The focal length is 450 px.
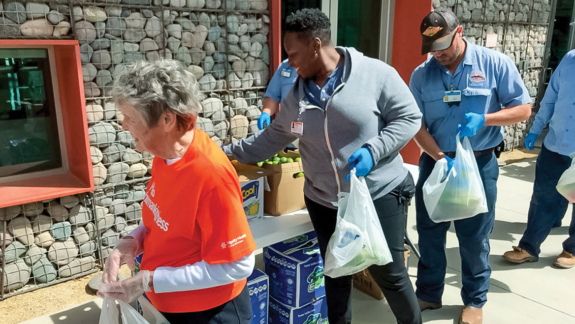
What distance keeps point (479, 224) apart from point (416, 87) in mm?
898

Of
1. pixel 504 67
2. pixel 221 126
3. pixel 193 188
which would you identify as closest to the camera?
pixel 193 188

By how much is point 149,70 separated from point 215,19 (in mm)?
2592

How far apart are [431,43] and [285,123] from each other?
3.27 ft

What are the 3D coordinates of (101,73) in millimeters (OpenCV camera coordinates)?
(-1349, -647, 3264)

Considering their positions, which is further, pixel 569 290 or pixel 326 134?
pixel 569 290

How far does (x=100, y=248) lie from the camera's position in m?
3.52

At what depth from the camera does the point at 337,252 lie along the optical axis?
1.95 m

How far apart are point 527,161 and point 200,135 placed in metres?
6.71

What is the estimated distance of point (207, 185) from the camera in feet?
4.31

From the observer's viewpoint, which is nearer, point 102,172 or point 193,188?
point 193,188

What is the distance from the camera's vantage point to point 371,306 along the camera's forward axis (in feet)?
10.1

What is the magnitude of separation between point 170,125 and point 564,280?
3.36 m

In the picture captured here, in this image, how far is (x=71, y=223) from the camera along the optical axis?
335 cm

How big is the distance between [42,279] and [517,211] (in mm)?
4602

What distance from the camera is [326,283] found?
232 cm

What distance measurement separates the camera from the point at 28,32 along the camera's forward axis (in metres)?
2.94

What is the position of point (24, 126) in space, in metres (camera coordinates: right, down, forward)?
(-1.94, -0.26, 3.31)

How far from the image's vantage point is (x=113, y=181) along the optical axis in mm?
3477

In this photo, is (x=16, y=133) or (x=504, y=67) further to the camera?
(x=16, y=133)

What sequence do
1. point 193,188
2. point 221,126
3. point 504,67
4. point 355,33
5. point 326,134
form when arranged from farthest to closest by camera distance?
point 355,33, point 221,126, point 504,67, point 326,134, point 193,188

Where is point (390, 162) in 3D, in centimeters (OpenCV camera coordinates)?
(48, 0, 209)

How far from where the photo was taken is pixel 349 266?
1.99 meters
